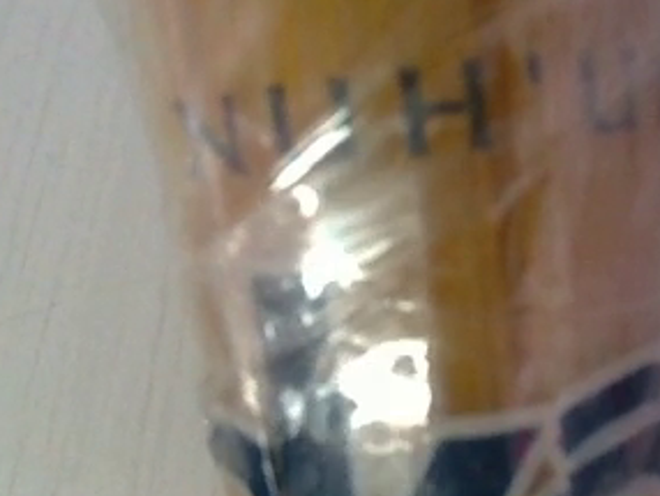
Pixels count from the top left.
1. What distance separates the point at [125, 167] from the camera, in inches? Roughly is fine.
I'd say 6 in.
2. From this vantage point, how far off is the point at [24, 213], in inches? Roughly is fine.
Close to 6 in.
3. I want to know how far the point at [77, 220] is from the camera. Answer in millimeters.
That's 150 mm.
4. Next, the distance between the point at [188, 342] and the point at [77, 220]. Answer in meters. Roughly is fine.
About 0.03 m apart.
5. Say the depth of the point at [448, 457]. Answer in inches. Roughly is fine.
About 2 in from the camera.
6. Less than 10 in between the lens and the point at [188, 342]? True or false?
true
